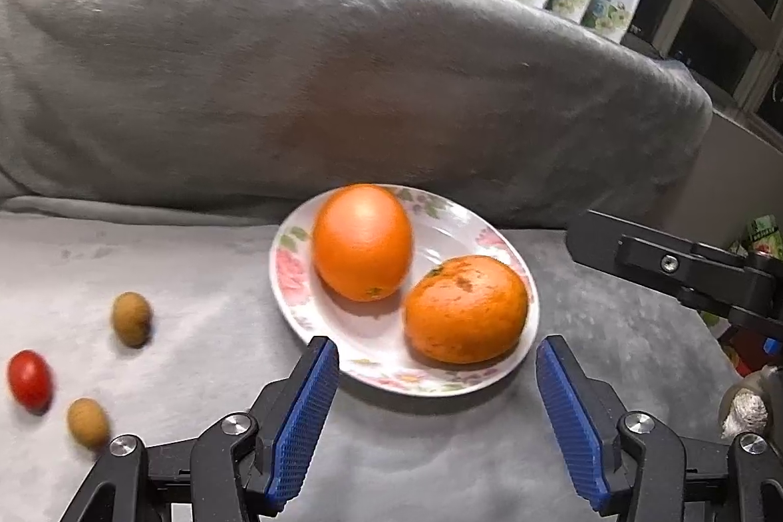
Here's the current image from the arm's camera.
Distance of the small orange fruit @ 362,232 from the lens in centimetres? Digits only.
23.6
From this photo, how wide is the small orange fruit @ 362,232 in centimetres? Digits only.
6.2
